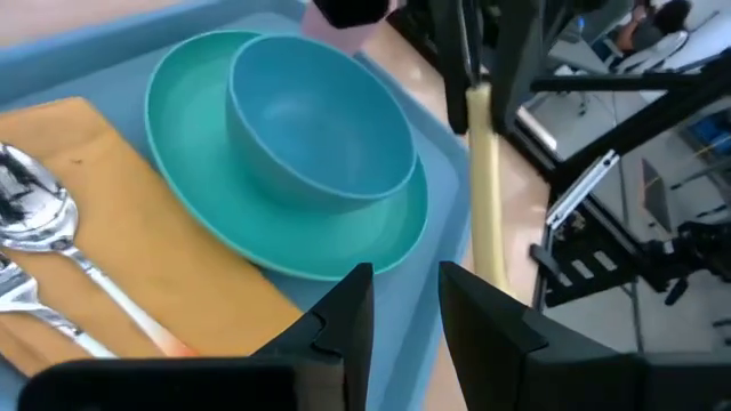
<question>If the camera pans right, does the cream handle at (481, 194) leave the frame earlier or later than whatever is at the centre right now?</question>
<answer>later</answer>
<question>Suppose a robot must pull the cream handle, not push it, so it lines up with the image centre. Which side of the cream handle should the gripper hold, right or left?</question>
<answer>left</answer>
